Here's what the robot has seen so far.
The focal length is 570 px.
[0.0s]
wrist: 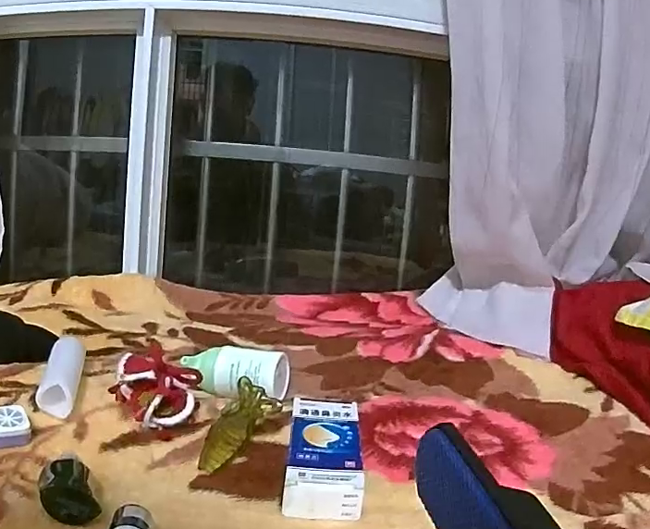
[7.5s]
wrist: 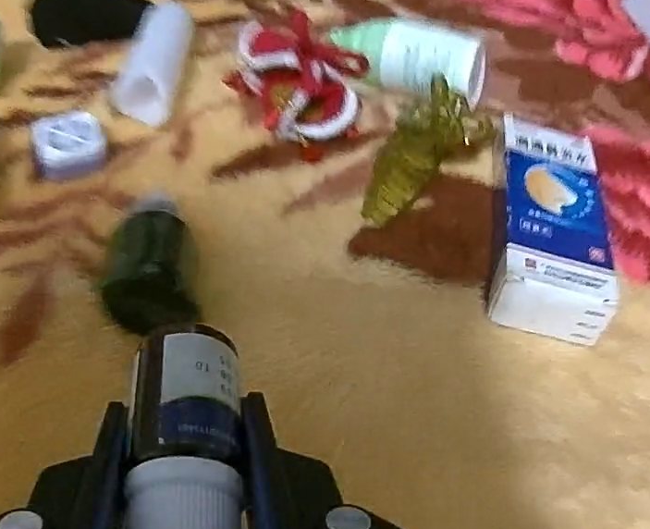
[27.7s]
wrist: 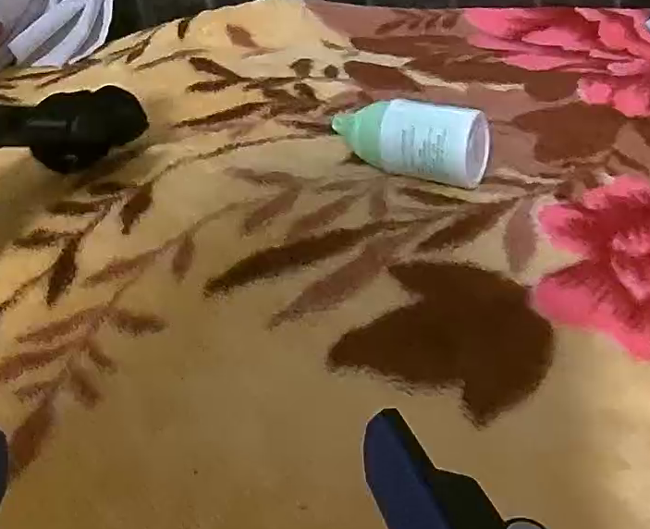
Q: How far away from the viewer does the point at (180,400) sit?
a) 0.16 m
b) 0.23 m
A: b)
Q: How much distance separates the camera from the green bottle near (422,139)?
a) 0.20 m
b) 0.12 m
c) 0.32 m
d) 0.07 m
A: c)
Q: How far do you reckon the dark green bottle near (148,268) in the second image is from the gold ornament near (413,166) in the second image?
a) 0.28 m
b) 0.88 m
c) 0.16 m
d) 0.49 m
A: c)
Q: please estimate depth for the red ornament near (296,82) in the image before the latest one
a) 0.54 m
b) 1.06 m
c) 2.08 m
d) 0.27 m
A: d)
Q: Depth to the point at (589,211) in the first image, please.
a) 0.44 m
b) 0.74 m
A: b)
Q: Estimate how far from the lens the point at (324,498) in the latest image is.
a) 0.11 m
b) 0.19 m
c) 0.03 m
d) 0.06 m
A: b)
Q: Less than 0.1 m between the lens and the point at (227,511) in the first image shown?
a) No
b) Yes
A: a)
